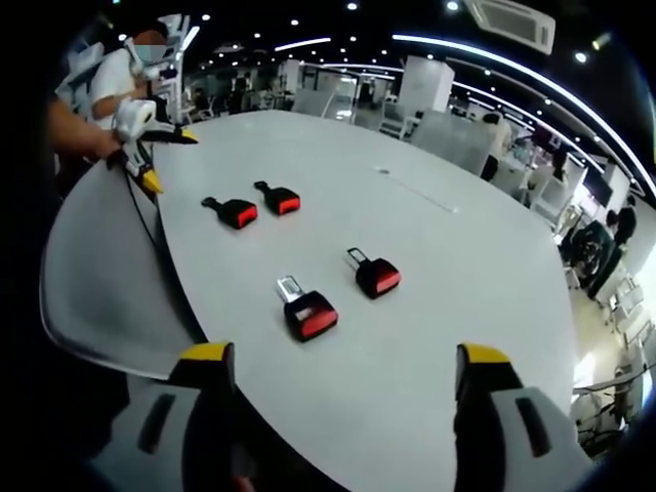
What's the distance from my viewpoint to the point at (236,119)? A rough figure will do.
Approximately 1224 millimetres.
Which sits in front relative to the camera, the point at (380,206) or the point at (372,84)?
It looks like the point at (380,206) is nearer.
Estimate the distance from the camera to the point at (490,211). A rough figure will do.
573 millimetres from the camera.
Along the viewing direction, how far away is the point at (172,333)? A rough figure will do.
The camera is 197 millimetres from the point at (172,333).
Quick one: depth of the point at (362,121)? A rough figure will do.
Its depth is about 4217 millimetres.
How far is the point at (515,286) from me, looking through this camera? A rough figure will do.
330 millimetres.
Distance between the point at (490,211) and the point at (362,121) please
A rough figure will do.
My estimate is 4578 millimetres.
